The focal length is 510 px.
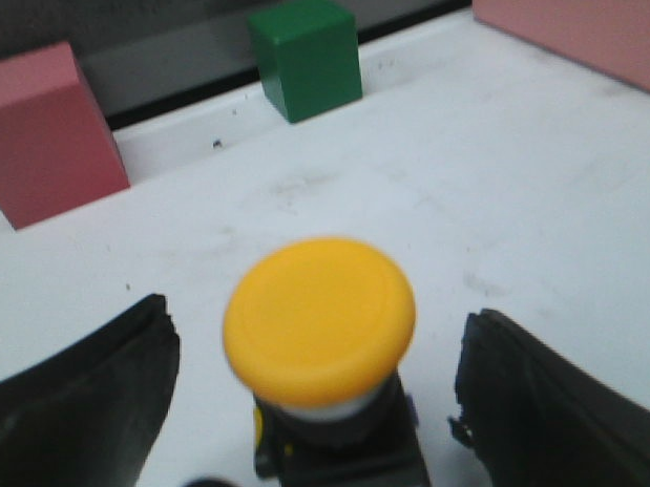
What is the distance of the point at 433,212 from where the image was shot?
22.9cm

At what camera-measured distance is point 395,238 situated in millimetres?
220

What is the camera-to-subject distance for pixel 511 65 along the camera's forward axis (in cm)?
31.5

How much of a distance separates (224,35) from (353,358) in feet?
0.942

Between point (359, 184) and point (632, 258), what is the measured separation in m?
0.119

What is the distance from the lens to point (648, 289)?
0.183 m

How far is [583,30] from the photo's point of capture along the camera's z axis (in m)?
0.282

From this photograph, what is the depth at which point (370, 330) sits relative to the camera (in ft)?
0.302

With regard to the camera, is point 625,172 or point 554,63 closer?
point 625,172

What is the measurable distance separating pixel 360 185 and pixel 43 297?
0.489 feet

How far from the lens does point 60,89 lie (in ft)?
0.767

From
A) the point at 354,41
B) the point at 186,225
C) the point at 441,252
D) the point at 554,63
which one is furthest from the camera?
the point at 554,63

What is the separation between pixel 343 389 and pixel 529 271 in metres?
0.132

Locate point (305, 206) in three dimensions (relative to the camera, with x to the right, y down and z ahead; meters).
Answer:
(-0.010, -0.018, 0.245)

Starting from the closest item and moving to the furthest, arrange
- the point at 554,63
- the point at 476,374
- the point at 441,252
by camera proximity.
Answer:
the point at 476,374 → the point at 441,252 → the point at 554,63

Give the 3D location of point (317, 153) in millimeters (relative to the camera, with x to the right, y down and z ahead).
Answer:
(-4, -49, 276)

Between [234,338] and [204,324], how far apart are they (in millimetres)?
108

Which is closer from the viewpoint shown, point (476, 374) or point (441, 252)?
point (476, 374)

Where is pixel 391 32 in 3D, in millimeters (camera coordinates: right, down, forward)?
(50, -159, 381)

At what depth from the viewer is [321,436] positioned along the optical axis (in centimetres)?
10.6

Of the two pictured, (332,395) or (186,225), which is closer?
(332,395)

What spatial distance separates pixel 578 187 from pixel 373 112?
123mm

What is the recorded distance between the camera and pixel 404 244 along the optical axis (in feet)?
0.710
